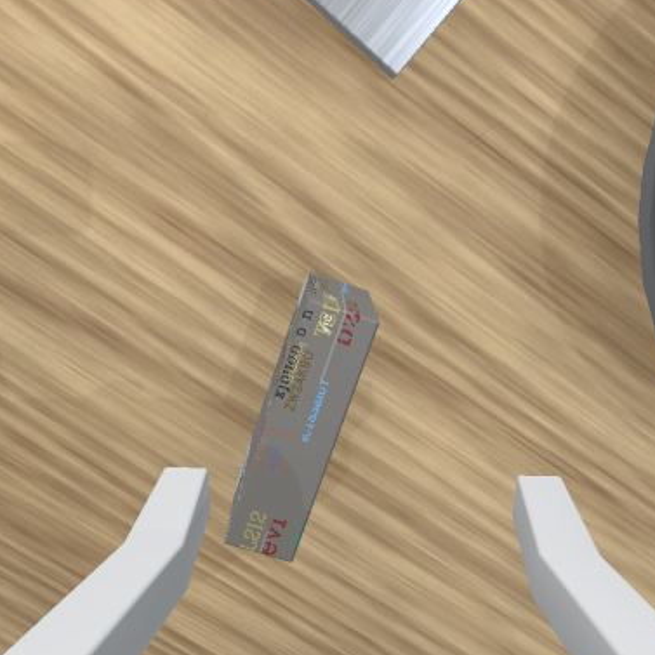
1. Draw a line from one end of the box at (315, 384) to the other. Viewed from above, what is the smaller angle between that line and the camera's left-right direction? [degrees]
71
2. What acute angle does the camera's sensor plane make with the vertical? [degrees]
76
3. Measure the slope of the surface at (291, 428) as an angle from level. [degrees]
0
